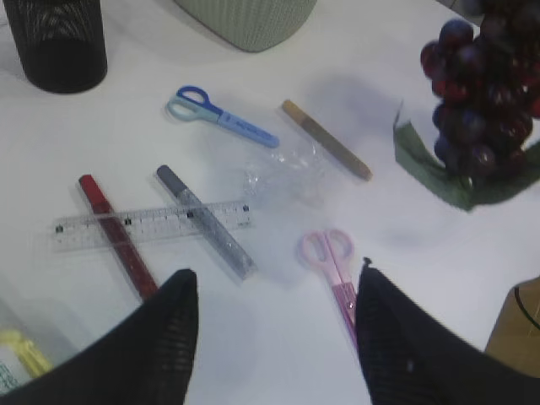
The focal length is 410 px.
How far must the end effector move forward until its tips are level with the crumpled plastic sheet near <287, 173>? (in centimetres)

29.8 centimetres

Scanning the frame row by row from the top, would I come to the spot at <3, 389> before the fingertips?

no

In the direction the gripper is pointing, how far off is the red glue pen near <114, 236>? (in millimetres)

194 millimetres

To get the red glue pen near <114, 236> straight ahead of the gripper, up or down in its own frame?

down

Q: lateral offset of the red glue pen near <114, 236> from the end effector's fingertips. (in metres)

0.128 metres left

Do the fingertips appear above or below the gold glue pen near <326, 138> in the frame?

below

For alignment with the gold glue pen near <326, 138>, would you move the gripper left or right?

right

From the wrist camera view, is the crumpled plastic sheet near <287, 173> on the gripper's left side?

no

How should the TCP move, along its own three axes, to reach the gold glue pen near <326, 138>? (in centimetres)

5.6 centimetres right, 4.0 centimetres down and 34.4 centimetres forward

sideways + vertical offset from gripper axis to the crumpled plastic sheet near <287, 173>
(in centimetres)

1.3 centimetres right and 6.4 centimetres down

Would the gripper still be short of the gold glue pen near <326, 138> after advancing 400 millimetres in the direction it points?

no

